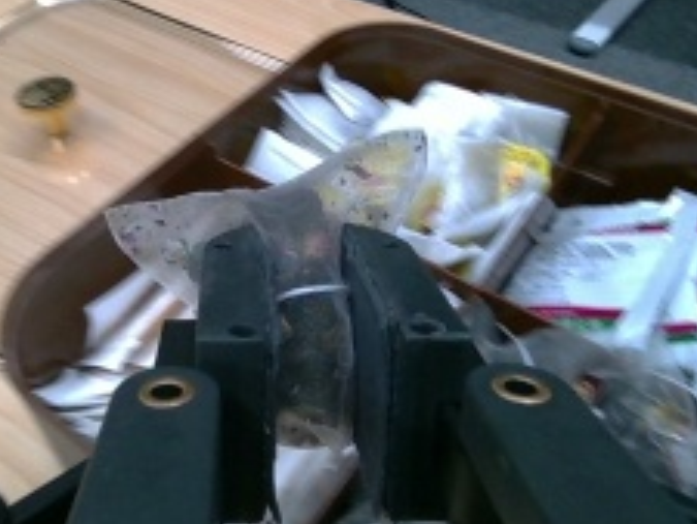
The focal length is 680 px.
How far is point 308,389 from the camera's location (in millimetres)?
97

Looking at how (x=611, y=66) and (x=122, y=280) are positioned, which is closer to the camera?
(x=122, y=280)

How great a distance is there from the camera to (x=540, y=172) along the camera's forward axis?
30.6cm

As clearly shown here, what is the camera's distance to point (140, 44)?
1.410 feet

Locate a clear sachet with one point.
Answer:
[286,224]

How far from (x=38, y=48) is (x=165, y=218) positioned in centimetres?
37.7

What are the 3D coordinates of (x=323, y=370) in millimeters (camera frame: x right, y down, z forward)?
(-4, 15, 97)

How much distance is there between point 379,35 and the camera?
33.6 cm

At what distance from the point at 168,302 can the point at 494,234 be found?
0.418 ft

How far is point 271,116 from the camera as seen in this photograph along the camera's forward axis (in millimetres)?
306

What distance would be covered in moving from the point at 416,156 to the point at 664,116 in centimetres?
21.6

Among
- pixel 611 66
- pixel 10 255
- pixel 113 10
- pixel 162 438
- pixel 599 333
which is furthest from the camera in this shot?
pixel 611 66

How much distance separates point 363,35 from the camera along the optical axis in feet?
1.101

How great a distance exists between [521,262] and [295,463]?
14.6 cm

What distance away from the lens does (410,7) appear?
1713 millimetres

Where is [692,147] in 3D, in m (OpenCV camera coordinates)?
(0.144, -0.049, 0.308)

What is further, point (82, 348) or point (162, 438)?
point (82, 348)

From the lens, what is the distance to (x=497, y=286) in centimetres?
28.0
